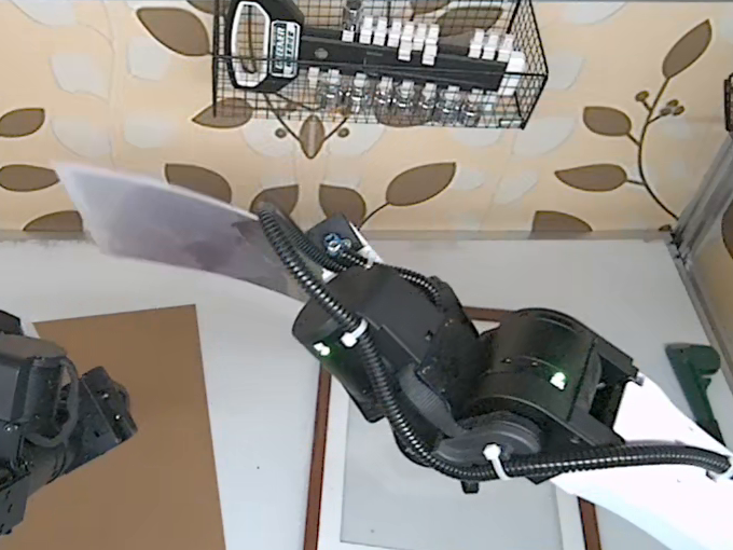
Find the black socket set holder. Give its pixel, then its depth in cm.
(271, 41), 86.2 cm
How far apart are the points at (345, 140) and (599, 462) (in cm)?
81.9
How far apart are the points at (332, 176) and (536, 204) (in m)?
0.324
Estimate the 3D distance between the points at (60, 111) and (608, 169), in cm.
79.4
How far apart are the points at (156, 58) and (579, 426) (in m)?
0.796
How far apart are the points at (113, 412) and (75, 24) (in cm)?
55.0
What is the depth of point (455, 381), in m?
0.443
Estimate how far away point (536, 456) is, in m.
0.395
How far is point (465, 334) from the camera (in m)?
0.456
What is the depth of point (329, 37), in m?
0.853
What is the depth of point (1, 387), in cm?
53.7
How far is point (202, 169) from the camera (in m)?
1.176
